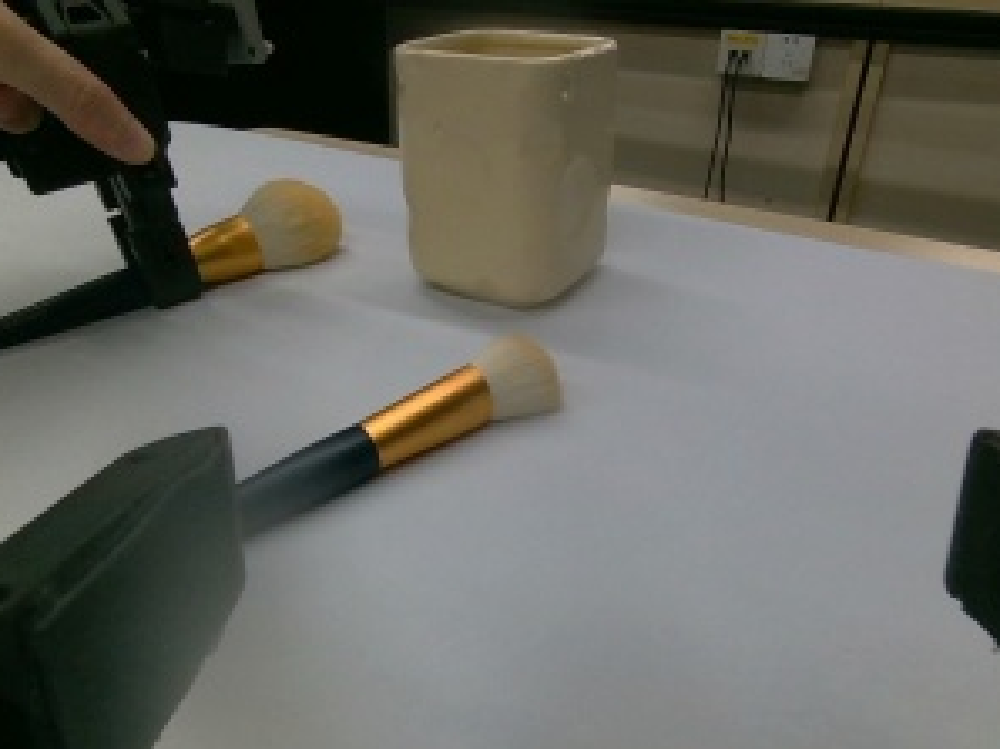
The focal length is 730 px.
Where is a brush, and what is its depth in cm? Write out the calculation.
Location: (283, 233)
Edge pixels: (253, 194), (277, 267)
Size in pixels = sqrt((277 - 253)^2 + (267 - 194)^2) = 77 px
True size: about 4.1 cm
Distance from the camera = focal length * true size / size in pixels = 730 * 4.1 / 77 = 38.9 cm
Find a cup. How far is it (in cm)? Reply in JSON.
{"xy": [505, 99], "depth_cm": 28.6}
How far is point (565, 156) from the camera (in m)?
0.304
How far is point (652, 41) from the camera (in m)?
1.442
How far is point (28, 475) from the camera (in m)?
0.238
